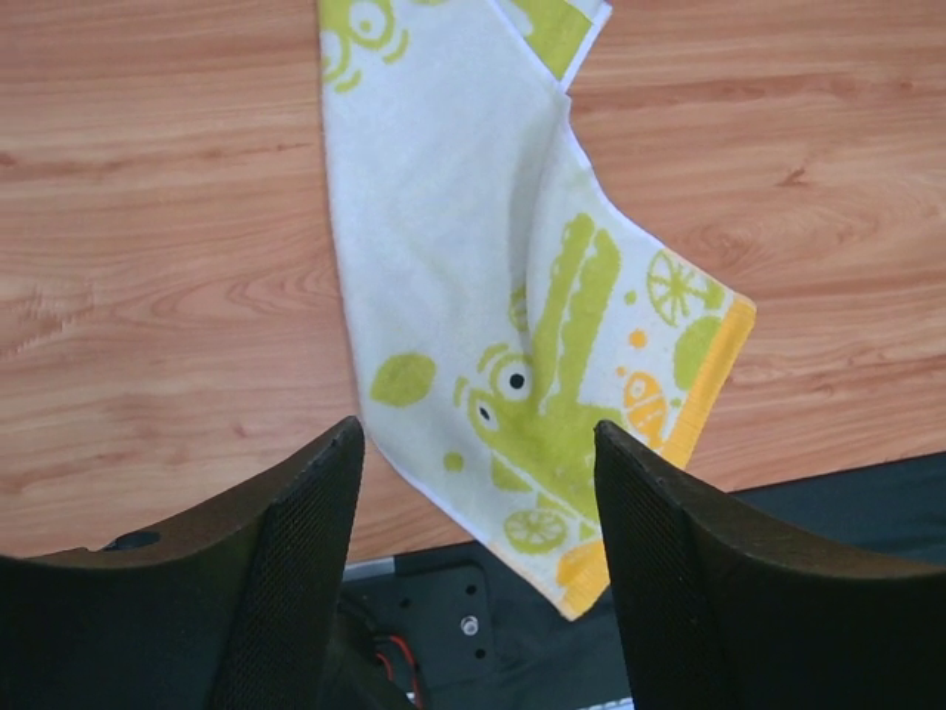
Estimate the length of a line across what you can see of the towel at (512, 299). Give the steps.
Actual size ≈ 22.5 cm
Endpoints: (348, 324), (700, 271)
Size in pixels = √((700 − 348)² + (324 − 271)²) = 356 px
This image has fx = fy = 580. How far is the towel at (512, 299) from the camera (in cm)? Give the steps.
Depth = focal length × actual size ÷ size in pixels = 580 × 22.5 ÷ 356 = 36.7 cm
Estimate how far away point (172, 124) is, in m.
0.328
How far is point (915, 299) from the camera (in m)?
0.400
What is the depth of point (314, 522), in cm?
10.3
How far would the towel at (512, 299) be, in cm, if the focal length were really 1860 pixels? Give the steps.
Depth = focal length × actual size ÷ size in pixels = 1860 × 22.5 ÷ 356 = 117.6 cm
